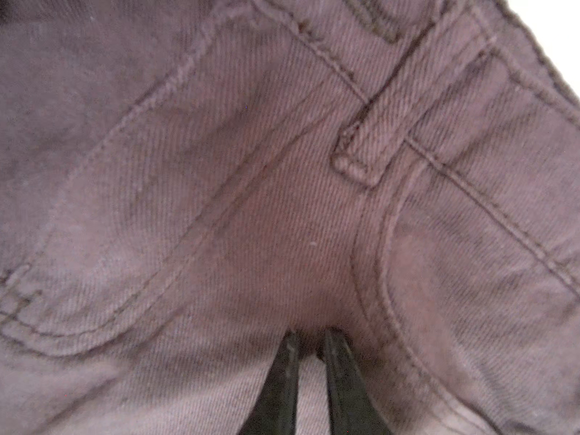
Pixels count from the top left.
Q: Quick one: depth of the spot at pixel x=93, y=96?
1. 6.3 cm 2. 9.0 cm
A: 2
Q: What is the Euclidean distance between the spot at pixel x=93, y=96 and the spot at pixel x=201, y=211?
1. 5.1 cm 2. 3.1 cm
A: 1
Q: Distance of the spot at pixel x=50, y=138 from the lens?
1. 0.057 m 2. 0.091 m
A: 2
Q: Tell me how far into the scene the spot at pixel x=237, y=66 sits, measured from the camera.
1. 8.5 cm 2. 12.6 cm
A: 1
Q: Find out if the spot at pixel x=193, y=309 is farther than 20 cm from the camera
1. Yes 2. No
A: 2
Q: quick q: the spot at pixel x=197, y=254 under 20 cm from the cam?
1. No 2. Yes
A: 2
